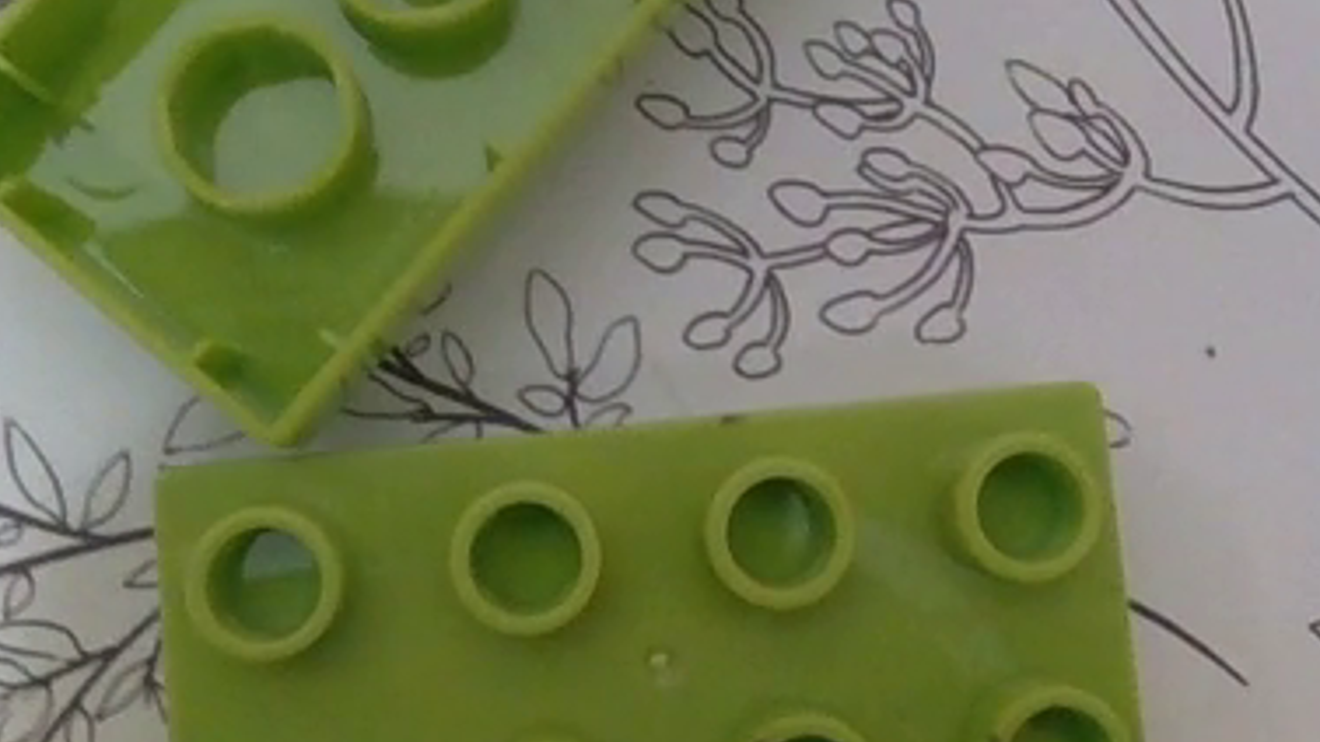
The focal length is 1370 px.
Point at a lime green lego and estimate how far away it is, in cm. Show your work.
Location: (512, 684)
Endpoints: (170, 719), (1125, 619)
Span in the image = sqrt((1125 - 170)^2 + (719 - 619)^2) = 960 px
True span: about 6.2 cm
Depth = focal length * true span / span in the image = 1370 * 6.2 / 960 = 8.8 cm
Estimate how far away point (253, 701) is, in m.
0.09
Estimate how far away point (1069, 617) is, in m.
0.09
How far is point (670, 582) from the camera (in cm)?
8.8
